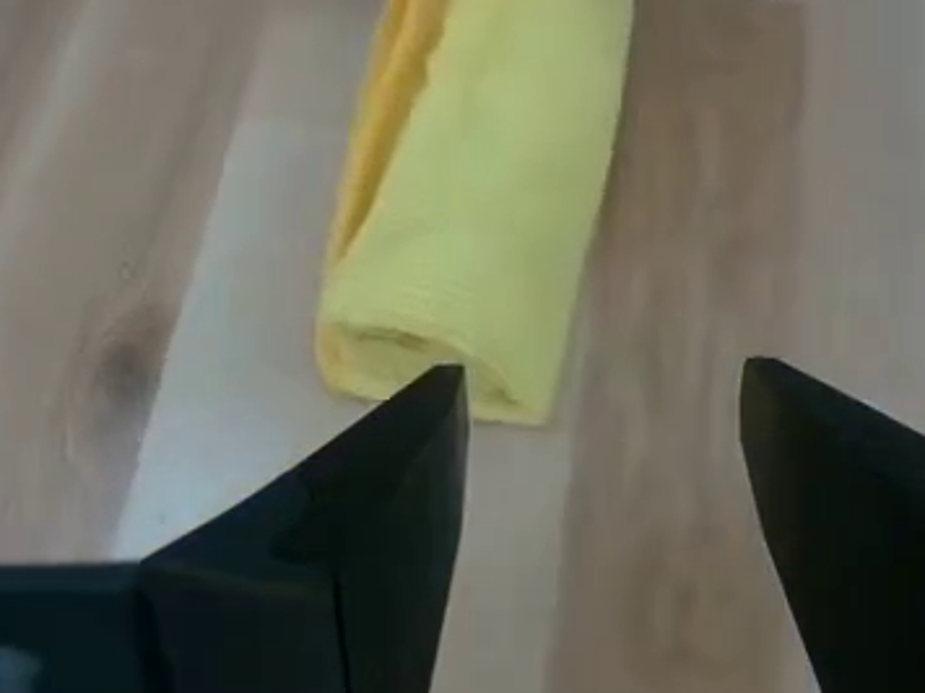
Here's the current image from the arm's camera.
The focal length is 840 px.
<question>Should the TCP slide left or right to align with the bright yellow microfiber towel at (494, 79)?</question>
<answer>left</answer>
<question>How far away does the bright yellow microfiber towel sit from the point where this was shot? Roughly is fine.</question>
<answer>17 cm</answer>
<question>How far up or down in the gripper frame must the TCP shift to be aligned with the bright yellow microfiber towel? Roughly is fine.</question>
<answer>up 3 cm</answer>
